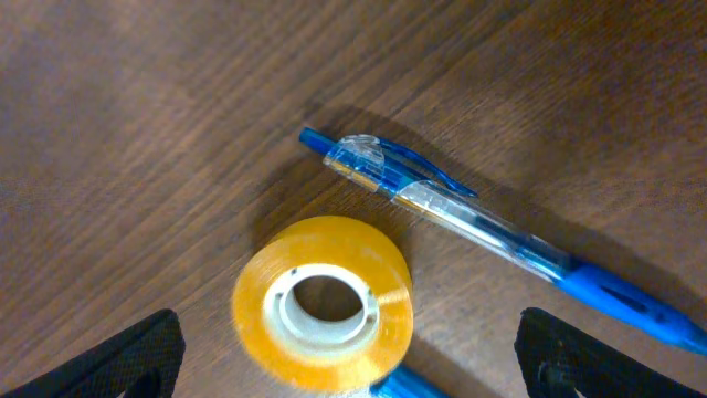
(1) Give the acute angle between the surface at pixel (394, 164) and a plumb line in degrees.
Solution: 52
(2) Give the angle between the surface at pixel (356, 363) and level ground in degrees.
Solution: 6
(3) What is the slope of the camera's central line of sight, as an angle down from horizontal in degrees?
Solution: 74
